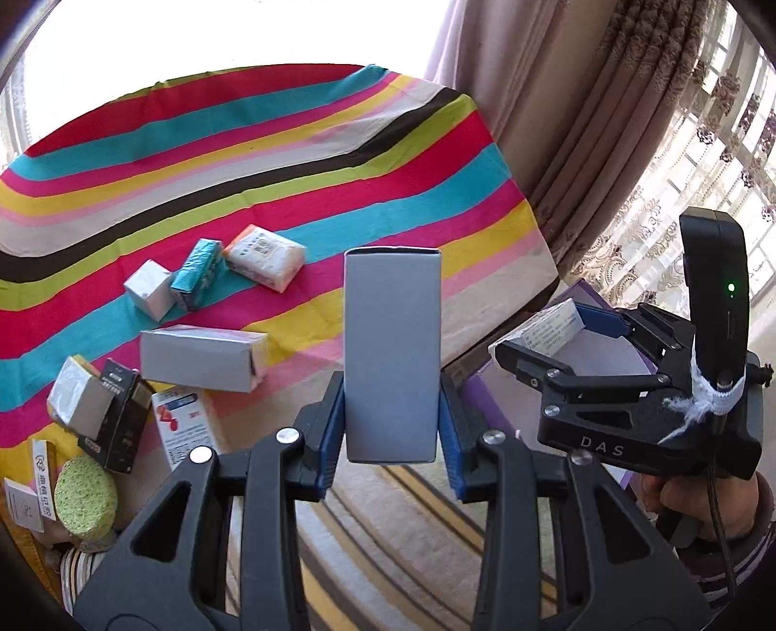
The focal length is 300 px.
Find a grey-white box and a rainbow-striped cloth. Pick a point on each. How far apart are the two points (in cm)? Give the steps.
Grey-white box: pixel (392, 286), depth ≈ 10.6 cm
Rainbow-striped cloth: pixel (335, 158), depth ≈ 45.6 cm
Gap in the image plane ≈ 26.1 cm
Depth gap = 45.6 - 10.6 = 35.0 cm
Distance = √(gap in the image plane² + depth gap²) = √(26.1² + 35.0²) = 43.7 cm
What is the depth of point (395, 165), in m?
0.459
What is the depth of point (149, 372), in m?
0.153
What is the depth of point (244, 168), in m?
0.397
